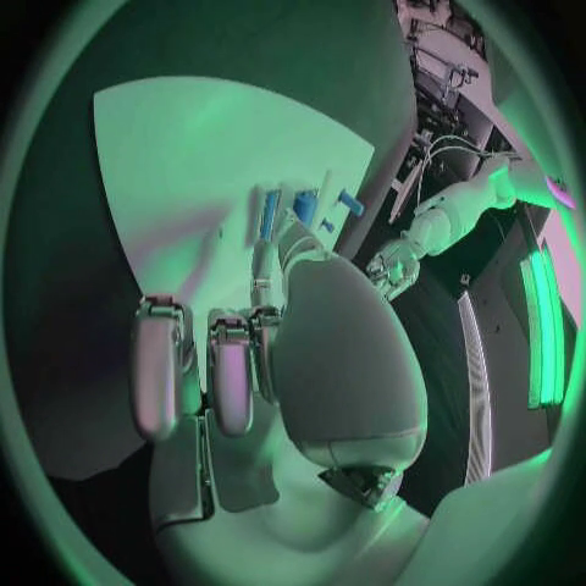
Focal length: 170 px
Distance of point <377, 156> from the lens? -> Its depth is about 11.9 inches.
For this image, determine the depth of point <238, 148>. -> 4.1 inches or so.
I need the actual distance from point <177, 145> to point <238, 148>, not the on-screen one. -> Estimated: 1.8 inches.
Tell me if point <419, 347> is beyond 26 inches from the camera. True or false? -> True.
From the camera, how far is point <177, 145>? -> It's about 2.8 inches away.
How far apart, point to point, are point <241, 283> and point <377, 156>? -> I'd say 14.8 inches.
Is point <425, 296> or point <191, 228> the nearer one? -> Point <191, 228> is nearer the lens.
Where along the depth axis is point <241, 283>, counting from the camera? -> 7.9 inches, roughly.
